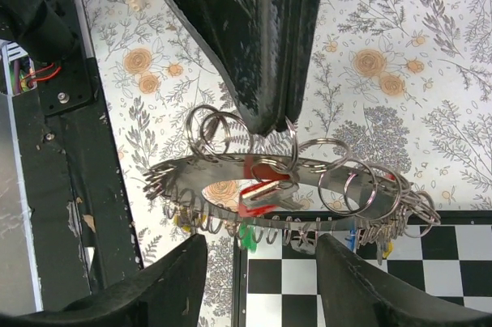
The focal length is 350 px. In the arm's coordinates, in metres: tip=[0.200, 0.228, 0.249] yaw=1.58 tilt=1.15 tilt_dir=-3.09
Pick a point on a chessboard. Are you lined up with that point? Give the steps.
Chessboard: pixel (477, 263)
Spot straight below the gripper: (284, 274)
Gap right in the picture: about 0.193 m
Gap up in the picture: about 0.009 m
Picture right, in the arm's axes = (cos(yaw), sin(yaw)) = (cos(1.58), sin(1.58)) = (-0.009, 1.000)
Picture up, in the arm's axes = (-sin(yaw), cos(yaw)) = (-1.000, -0.009)
Move = gap right * picture right + gap up * picture up = 0.193 * (-0.009, 1.000) + 0.009 * (-1.000, -0.009) = (-0.011, 0.193) m
New position = tip + move = (0.200, 0.228) + (-0.011, 0.193) = (0.189, 0.421) m
Length of the move = sqrt((-0.011)^2 + 0.193^2) = 0.193 m
Lined up (within 0.02 m)? 0.193 >= 0.02, so no
